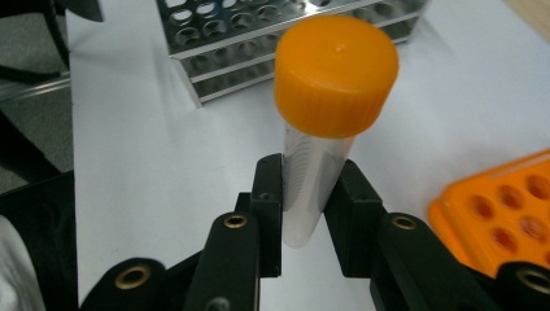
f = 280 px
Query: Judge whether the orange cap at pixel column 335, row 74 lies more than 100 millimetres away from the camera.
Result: Nope.
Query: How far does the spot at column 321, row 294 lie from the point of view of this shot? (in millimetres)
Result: ~210 millimetres.
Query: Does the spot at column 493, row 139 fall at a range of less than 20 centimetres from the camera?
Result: Nope.
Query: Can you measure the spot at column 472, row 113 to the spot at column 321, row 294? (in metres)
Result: ~0.222 metres.
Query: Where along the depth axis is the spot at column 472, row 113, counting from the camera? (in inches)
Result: ~10.6 inches.
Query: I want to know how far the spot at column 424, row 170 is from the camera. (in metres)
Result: ~0.247 metres.
